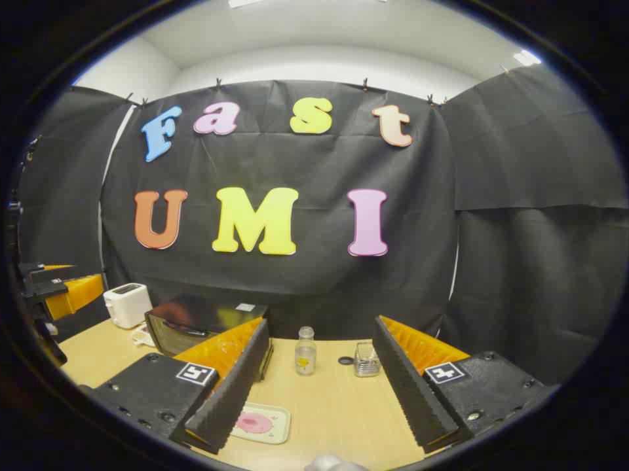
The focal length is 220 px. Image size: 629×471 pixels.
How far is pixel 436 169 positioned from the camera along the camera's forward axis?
850 mm

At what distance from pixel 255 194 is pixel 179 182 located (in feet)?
1.301

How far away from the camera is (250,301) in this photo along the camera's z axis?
812 millimetres

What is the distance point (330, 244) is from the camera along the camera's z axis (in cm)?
84.9

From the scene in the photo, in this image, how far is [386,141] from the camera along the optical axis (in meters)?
0.897

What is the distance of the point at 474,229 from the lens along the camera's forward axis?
27.42 inches

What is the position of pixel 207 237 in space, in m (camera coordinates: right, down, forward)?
(-0.462, 0.009, 0.824)

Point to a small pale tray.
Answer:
[276,413]

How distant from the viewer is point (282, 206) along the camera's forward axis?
34.06 inches

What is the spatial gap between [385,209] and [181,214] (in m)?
0.912

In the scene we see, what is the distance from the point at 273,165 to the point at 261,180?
0.097 meters

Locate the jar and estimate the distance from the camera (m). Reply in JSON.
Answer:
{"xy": [305, 352], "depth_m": 0.487}

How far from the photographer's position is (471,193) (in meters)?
0.715

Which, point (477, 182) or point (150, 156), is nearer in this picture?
point (477, 182)

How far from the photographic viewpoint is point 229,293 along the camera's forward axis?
78.9cm

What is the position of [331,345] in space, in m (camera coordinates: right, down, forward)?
(0.061, 0.460, 0.679)

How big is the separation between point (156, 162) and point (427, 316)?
1607 mm

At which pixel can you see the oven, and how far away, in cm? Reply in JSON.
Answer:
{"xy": [194, 328], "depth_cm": 42.3}

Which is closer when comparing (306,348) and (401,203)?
(306,348)
